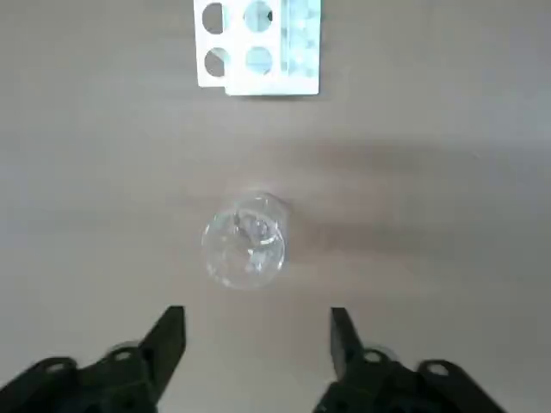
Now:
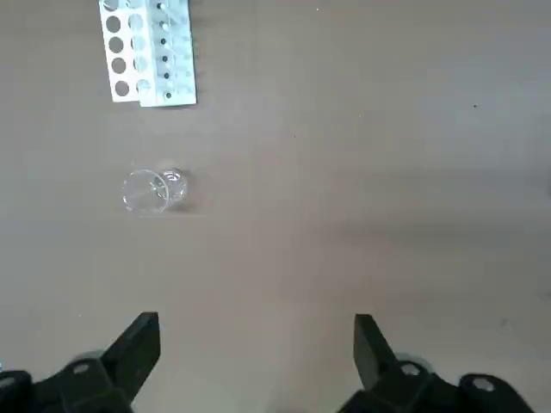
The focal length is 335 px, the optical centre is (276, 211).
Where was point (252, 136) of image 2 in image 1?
[404, 153]
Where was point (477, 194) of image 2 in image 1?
out of view
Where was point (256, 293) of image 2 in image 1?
hidden
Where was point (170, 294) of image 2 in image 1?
[243, 372]
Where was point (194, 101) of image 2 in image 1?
[315, 91]
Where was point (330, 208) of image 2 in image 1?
[511, 271]
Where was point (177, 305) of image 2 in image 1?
[252, 387]
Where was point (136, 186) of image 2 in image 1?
[206, 216]
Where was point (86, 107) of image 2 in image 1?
[136, 89]
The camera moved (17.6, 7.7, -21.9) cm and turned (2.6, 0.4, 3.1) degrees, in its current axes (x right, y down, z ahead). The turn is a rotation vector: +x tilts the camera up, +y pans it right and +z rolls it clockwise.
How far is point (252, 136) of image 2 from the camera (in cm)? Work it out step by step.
Match in image 1: (404, 153)
Lens distortion: small
Corrected for the turn = (404, 153) rotated by (-2.6, -0.4, -3.1) degrees = (398, 162)
Parallax in x = 398 - 252 = 146 px
Pixels from centre = 398 - 276 = 122 px
Depth = (focal length * move right - pixels from centre * move ahead) / parallax = (335 * 17.6 - 122 * (-21.9)) / 146 = (5896 - (-2671.8)) / 146 = 8567.8 / 146 = 58.7 cm
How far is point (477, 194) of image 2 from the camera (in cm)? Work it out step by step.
Match in image 1: out of view, so can't triangulate
Depth by eye ~ 57.1 cm
